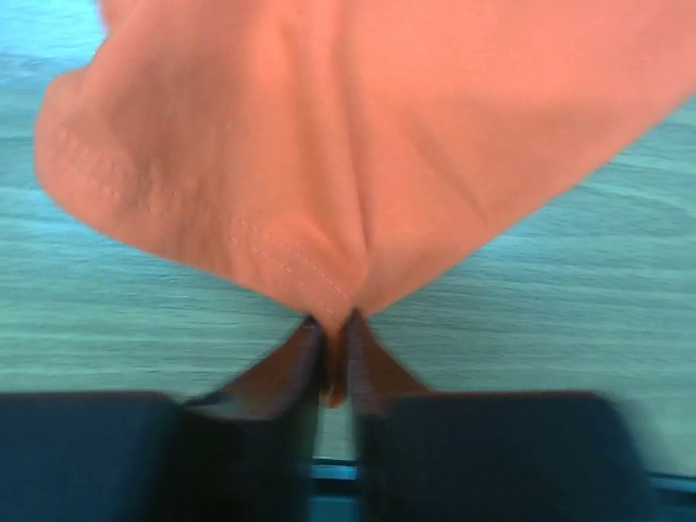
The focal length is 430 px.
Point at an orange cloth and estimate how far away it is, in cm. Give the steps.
Position in the image: (359, 132)
Opposite edges: (36, 166), (598, 166)
Span in the image = 598 − 36 = 562 px
True span ≈ 17.5 cm
Distance = focal length × true span ÷ span in the image = 430 × 17.5 ÷ 562 = 13.4 cm
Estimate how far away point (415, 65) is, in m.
0.125
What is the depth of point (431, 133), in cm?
13.2
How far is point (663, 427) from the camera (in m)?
0.181
